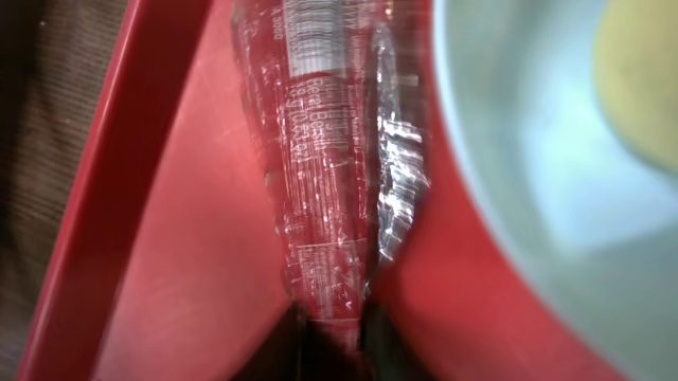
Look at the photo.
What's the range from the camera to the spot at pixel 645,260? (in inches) The depth of the spot at pixel 645,260 is 3.3 inches.
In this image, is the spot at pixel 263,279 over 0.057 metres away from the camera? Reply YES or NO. YES.
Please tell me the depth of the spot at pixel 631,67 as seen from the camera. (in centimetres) The spot at pixel 631,67 is at a depth of 8.5 centimetres.
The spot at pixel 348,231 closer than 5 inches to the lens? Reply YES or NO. YES.
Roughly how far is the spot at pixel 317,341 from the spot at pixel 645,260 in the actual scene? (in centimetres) Taking depth into account, the spot at pixel 317,341 and the spot at pixel 645,260 are 8.3 centimetres apart.
